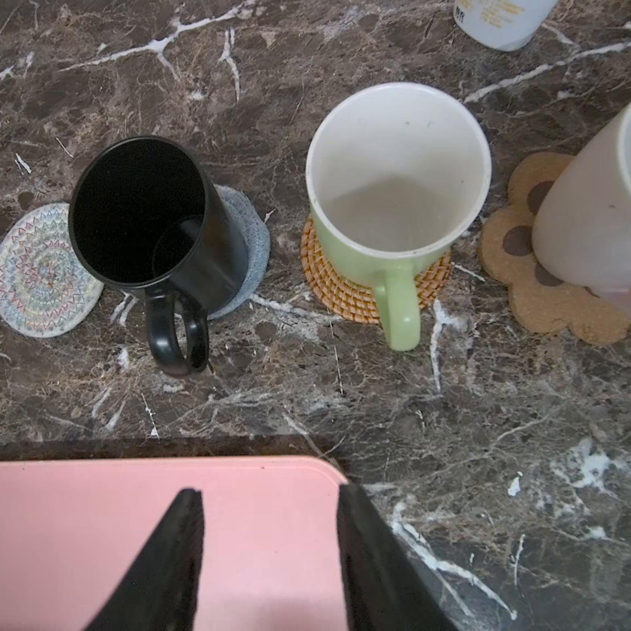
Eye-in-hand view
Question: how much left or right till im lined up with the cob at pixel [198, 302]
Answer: no cob in this image

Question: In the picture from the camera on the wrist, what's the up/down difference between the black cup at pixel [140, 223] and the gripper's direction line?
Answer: 0.5 in up

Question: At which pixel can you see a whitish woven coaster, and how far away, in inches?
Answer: [36, 286], 12.3 in

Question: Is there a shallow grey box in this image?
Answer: nope

